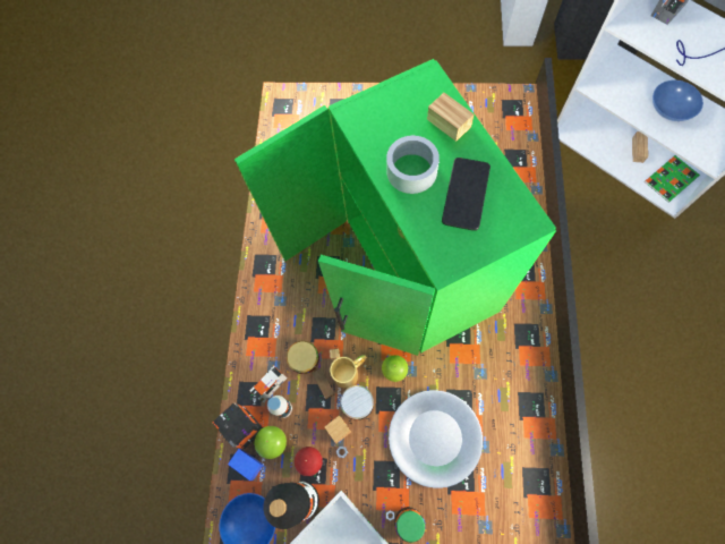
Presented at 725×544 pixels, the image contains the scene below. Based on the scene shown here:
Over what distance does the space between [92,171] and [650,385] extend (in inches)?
102.29

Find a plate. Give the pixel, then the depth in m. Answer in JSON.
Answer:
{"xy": [435, 439], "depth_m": 1.361}

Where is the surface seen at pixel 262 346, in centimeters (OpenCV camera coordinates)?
(-27.4, 20.3, 146.9)

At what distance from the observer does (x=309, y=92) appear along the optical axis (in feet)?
5.770

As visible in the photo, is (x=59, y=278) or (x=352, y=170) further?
(x=59, y=278)

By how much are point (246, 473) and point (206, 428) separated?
33.53 inches

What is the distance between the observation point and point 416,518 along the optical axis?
3.908 ft

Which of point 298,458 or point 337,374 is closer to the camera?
point 298,458

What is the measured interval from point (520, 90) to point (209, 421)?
5.431 feet

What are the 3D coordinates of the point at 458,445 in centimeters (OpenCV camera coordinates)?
(24.1, 43.7, 135.2)

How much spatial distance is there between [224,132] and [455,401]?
5.923 ft

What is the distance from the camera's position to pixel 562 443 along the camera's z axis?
4.419ft

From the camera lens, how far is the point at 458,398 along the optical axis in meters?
1.383

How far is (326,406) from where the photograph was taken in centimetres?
140.5

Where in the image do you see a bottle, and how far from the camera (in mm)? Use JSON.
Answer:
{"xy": [279, 406], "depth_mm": 1291}

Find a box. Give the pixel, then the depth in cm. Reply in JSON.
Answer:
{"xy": [238, 426], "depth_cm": 128.0}

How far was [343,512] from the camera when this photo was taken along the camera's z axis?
51.64 inches

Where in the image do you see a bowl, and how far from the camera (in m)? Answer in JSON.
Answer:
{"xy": [245, 521], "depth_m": 1.314}

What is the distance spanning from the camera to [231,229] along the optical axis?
2.398m

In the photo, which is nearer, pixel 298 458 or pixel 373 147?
pixel 373 147

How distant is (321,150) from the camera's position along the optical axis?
3.942 feet
